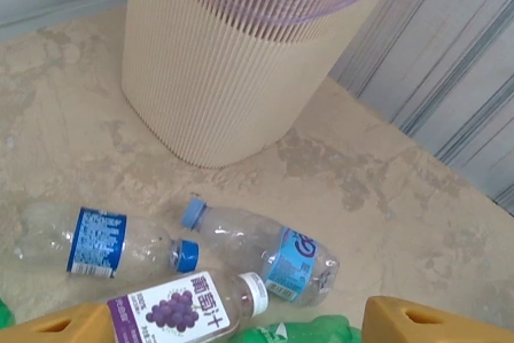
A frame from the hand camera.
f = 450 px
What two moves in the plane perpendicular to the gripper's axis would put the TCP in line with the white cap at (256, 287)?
21 millimetres right / 214 millimetres down
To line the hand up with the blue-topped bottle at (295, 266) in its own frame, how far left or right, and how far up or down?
59 millimetres right / 210 millimetres down
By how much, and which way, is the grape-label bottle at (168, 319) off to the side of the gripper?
54 millimetres left
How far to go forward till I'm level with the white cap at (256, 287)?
around 244 millimetres
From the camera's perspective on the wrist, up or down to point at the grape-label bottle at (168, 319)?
down
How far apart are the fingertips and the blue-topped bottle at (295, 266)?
around 345 millimetres
